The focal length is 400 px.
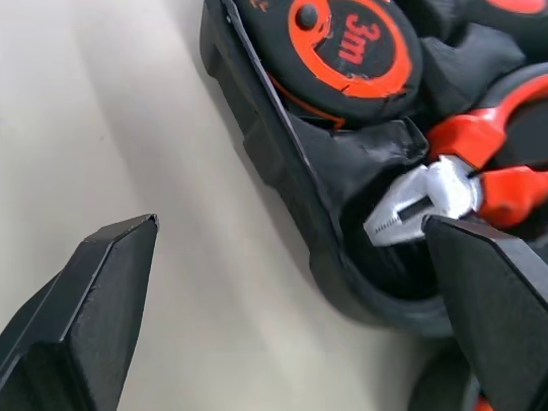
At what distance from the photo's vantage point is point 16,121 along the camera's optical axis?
0.122 meters

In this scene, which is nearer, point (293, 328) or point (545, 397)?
point (545, 397)

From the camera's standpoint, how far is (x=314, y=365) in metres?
0.128

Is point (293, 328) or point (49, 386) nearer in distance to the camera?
point (49, 386)

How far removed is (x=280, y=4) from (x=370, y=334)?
11.5 cm

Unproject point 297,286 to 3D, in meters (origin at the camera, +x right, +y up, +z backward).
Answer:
(0.008, -0.028, -0.136)

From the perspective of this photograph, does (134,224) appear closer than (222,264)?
Yes

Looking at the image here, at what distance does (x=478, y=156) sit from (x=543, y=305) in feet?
0.265

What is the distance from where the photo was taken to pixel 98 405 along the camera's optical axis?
0.065 meters

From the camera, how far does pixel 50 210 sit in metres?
0.117

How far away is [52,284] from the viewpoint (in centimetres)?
6.6

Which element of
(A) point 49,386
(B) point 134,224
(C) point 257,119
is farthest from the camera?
(C) point 257,119

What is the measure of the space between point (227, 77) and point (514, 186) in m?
0.100

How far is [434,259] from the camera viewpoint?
0.100 meters

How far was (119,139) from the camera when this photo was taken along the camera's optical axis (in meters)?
0.131

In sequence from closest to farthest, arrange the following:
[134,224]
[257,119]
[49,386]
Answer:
[49,386] → [134,224] → [257,119]

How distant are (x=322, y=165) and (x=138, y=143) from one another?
0.204ft

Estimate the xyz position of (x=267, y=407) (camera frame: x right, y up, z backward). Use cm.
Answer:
(-0.2, -6.1, -11.9)

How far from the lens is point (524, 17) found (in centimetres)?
16.3

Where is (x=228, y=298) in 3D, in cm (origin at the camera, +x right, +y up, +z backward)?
(-1.5, -2.9, -12.6)

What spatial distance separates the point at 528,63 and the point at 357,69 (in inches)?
3.35

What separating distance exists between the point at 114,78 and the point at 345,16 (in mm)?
83

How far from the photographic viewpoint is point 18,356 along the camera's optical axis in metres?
0.055
